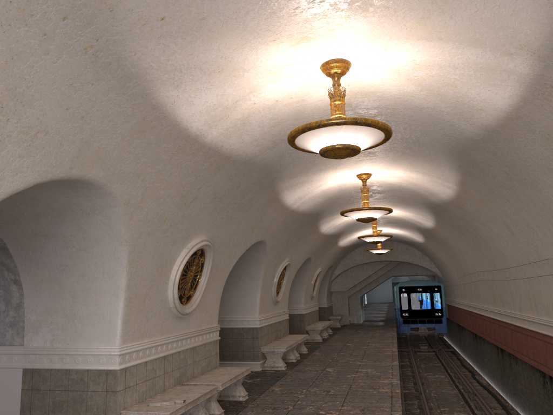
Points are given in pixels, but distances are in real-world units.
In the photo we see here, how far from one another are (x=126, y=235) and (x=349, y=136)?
8.86ft

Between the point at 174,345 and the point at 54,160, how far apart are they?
389 centimetres

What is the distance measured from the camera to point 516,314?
989 cm

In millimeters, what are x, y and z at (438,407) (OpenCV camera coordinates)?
(4033, 4958, 11900)

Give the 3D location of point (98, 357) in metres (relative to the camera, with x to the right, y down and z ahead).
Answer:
(-2.07, 1.74, 5.58)

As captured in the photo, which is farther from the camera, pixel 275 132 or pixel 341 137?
pixel 275 132

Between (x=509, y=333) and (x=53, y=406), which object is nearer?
(x=53, y=406)

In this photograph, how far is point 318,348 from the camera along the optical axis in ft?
49.2

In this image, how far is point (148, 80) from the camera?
3965 millimetres

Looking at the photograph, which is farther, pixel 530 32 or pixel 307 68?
pixel 307 68

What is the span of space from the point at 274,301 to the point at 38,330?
7471 millimetres

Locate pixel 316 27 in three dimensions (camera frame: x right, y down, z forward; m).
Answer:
(0.34, -1.52, 4.05)

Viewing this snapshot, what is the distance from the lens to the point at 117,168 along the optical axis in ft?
15.0

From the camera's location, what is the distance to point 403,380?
1483cm

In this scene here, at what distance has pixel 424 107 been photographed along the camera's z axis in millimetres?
5592

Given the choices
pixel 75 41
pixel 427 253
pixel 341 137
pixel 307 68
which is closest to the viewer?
pixel 75 41

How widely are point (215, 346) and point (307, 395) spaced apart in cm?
182

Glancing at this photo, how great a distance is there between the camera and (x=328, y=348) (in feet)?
48.5

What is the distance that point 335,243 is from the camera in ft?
58.8

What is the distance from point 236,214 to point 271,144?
178cm

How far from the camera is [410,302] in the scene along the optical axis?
73.3 ft

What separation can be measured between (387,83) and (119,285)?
3.78m

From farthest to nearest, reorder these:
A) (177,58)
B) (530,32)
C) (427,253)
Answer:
(427,253), (177,58), (530,32)
